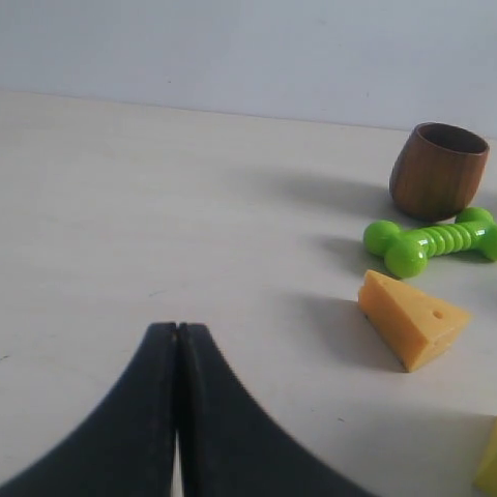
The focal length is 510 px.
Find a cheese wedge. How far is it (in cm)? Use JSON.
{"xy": [417, 323], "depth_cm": 26.6}
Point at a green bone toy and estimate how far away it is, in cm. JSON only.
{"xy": [405, 251], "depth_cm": 32.6}
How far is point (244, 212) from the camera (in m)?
0.391
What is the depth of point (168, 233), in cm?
35.9
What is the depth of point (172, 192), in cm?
40.6
